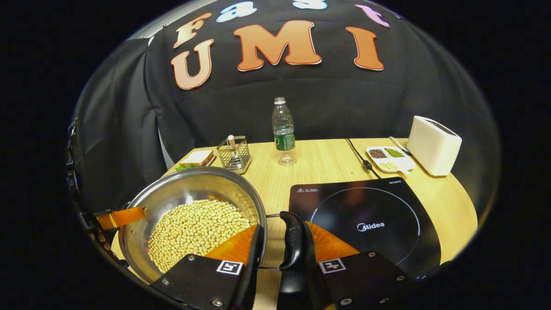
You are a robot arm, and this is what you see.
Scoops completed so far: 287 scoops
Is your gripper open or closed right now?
Your gripper is open, with a gap between its two orange fingers.
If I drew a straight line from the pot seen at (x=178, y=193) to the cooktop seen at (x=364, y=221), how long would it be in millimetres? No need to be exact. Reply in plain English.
Estimated: 357 millimeters.
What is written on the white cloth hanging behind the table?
The cloth behind the table is black, not white, and the letters on it include a large 'UMI'.
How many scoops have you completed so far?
You have completed 287 scoops so far.
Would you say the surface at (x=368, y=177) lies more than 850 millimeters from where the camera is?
no
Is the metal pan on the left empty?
No, it holds a lot of small, pale yellow bean-like pieces.
